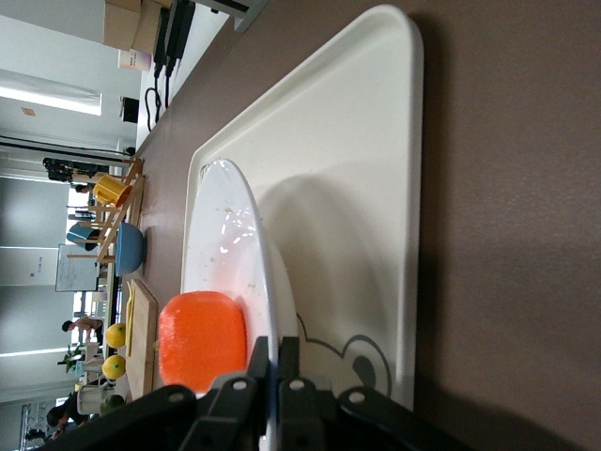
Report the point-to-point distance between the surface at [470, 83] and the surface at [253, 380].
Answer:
13.4 cm
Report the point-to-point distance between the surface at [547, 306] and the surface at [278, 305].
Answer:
9.6 cm
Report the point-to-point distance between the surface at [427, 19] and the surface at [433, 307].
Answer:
12.4 cm
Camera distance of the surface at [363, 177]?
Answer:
18.3 cm
